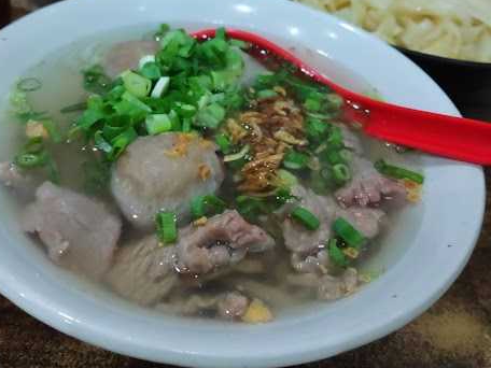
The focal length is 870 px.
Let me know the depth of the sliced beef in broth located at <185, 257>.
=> About 33.7 cm from the camera.
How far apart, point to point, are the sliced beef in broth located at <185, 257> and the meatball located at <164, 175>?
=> Looks like 3.5 cm.
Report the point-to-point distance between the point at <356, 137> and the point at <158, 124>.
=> Just about 9.4 cm.
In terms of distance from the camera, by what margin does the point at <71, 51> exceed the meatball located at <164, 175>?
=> by 6.5 cm
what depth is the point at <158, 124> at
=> Looks like 37.0 cm.
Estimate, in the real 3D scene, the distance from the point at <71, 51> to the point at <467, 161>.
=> It comes to 19.0 cm.
